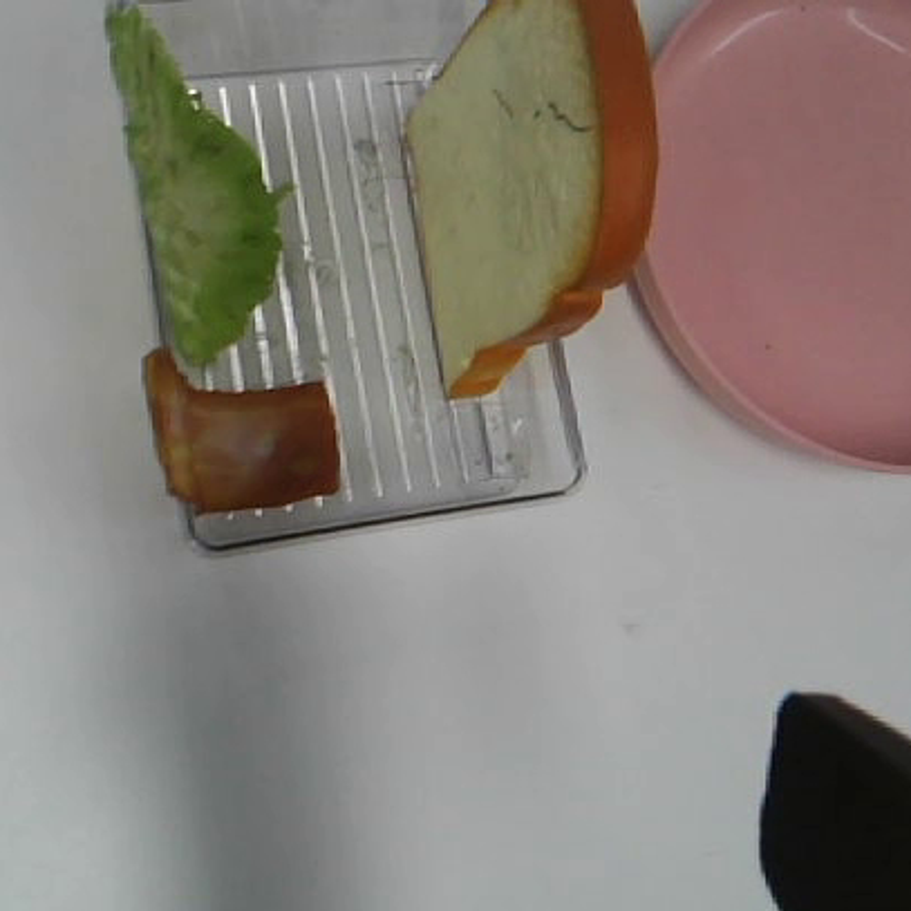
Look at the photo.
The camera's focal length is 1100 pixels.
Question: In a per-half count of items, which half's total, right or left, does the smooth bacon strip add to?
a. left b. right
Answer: a

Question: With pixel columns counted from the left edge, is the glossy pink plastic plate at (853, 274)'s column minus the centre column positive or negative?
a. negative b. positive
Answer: b

